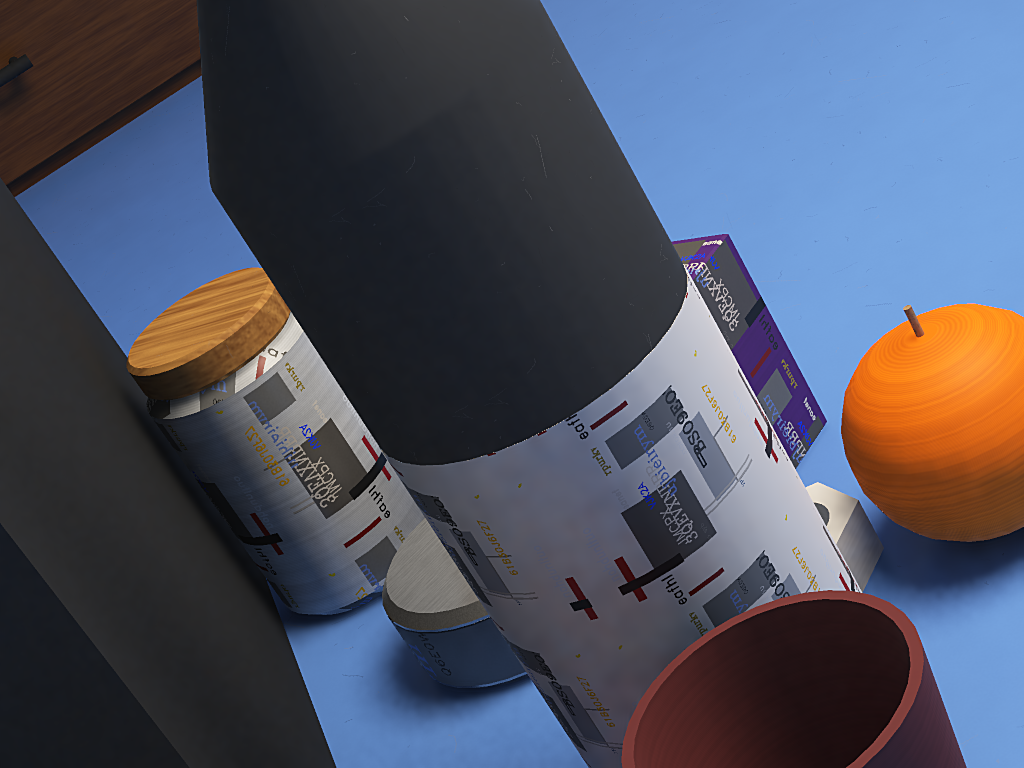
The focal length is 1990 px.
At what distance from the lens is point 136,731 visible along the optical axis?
1.463 ft

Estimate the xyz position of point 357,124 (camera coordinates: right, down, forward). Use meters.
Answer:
(-0.033, -0.055, 0.424)

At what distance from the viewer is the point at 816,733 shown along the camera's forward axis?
1.570ft

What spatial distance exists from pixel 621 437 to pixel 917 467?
0.473 ft

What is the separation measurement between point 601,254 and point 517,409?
0.131 ft

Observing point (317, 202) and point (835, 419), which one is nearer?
point (317, 202)

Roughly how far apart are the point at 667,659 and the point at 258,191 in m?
0.152

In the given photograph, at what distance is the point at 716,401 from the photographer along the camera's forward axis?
18.80 inches

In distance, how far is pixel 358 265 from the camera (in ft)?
1.437

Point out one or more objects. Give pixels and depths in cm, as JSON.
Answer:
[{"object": "jar", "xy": [274, 442], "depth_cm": 72.3}]

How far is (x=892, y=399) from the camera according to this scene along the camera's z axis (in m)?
0.576

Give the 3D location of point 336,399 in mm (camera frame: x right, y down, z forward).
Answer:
(-65, 6, 737)

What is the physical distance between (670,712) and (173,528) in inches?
9.67

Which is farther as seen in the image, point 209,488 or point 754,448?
point 209,488

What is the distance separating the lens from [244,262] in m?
1.165

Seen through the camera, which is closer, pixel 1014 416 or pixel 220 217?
pixel 1014 416

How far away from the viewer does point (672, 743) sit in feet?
1.518

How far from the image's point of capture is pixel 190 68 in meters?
1.594
